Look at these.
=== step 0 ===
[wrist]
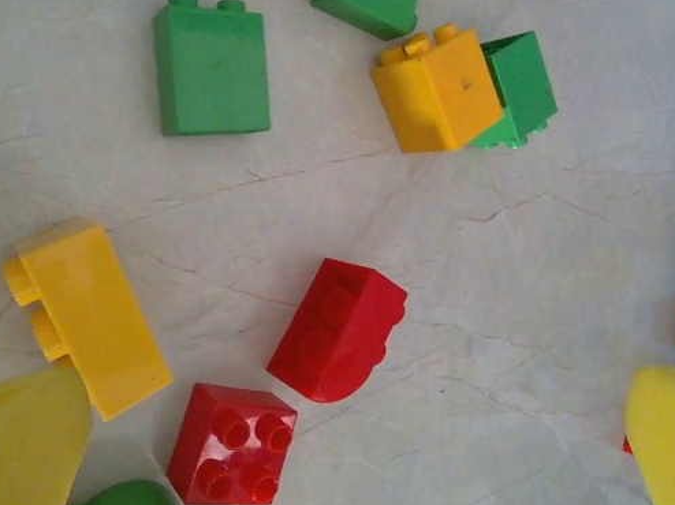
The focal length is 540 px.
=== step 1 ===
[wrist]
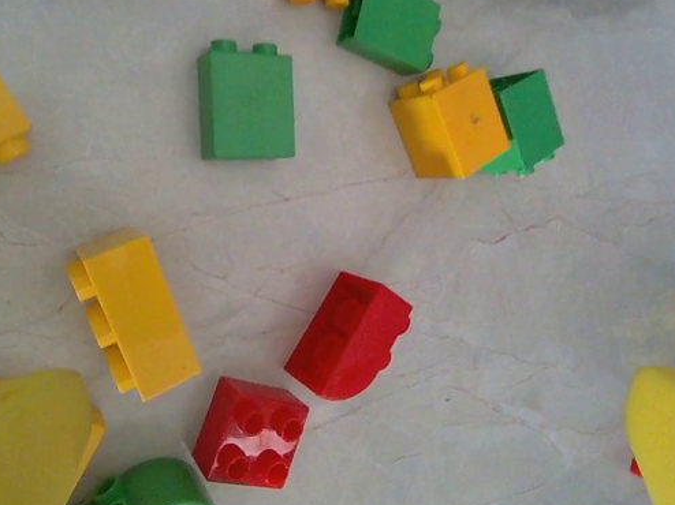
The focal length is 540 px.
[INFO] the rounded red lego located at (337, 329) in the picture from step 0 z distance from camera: 18 centimeters
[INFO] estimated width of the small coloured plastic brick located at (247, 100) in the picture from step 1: 3 centimeters
